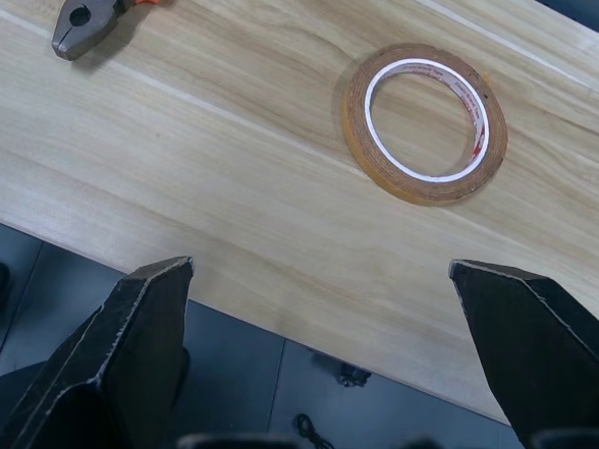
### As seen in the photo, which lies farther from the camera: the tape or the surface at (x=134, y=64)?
The tape sits farther back.

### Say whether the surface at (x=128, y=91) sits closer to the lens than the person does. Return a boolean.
I don't see a person.

